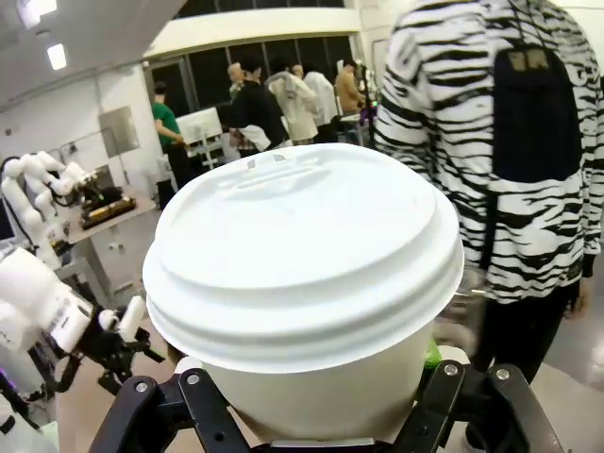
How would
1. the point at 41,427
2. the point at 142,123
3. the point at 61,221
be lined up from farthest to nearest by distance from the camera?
the point at 142,123 → the point at 61,221 → the point at 41,427

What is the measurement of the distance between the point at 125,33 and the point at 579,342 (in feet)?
17.955

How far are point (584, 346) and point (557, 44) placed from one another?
1.724m

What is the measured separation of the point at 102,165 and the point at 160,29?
2814mm

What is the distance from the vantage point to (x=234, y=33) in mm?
5940

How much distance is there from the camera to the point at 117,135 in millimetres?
5553

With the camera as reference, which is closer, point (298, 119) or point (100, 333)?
point (100, 333)

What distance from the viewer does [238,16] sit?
5.854m

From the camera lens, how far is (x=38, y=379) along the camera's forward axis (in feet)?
5.873

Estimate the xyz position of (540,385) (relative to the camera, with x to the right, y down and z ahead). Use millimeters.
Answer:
(1143, 729, 1251)

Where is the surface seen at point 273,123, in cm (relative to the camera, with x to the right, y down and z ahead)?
(-26.7, -100.9, 302.7)

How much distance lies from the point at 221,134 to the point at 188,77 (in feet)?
6.237

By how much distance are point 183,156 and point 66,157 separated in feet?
9.192

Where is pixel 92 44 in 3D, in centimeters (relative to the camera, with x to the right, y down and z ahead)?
(-281.2, -253.5, 349.6)

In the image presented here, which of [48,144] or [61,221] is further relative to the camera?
[48,144]

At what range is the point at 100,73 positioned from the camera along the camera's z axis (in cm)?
502.3

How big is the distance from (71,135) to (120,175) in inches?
48.99

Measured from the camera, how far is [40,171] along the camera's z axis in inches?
69.97

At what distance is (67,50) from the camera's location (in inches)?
128.44

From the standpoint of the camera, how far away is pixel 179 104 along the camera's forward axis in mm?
6005

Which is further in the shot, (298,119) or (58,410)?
(298,119)

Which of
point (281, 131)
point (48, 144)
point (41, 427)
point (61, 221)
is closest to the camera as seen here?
point (41, 427)

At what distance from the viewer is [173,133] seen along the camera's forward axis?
399.3cm
